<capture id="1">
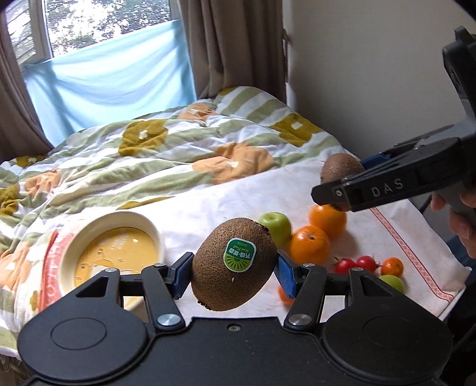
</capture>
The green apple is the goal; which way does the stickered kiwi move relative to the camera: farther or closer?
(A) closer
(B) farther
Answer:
B
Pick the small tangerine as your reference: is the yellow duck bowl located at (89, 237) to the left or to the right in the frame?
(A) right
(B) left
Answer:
B
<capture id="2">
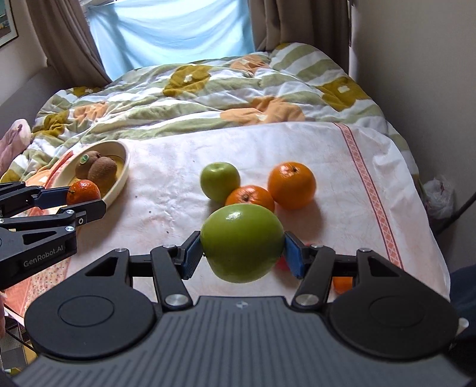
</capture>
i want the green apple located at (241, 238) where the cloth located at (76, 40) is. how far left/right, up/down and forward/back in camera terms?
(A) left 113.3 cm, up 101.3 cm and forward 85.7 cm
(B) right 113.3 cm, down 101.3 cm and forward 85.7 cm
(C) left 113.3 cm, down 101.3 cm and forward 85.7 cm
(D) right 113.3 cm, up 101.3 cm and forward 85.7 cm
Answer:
A
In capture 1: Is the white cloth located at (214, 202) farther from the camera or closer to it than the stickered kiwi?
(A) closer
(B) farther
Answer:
B
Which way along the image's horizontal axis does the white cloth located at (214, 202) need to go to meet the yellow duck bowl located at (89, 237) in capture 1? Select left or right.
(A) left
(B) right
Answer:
A
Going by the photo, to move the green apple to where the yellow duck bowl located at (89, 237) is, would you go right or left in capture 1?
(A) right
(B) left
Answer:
B
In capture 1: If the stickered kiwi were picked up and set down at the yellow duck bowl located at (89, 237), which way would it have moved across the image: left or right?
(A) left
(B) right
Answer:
A
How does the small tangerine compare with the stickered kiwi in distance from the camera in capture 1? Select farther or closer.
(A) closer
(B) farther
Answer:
B
